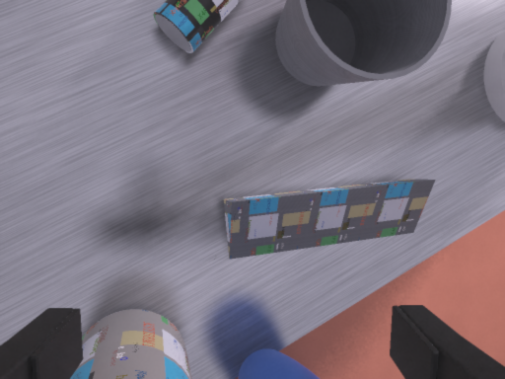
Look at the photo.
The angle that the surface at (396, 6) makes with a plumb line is 10°.
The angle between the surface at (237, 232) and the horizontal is 35°.
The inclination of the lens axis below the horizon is 76°.
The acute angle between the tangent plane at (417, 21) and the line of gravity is 9°.
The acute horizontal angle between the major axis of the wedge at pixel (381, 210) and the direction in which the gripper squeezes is 5°.
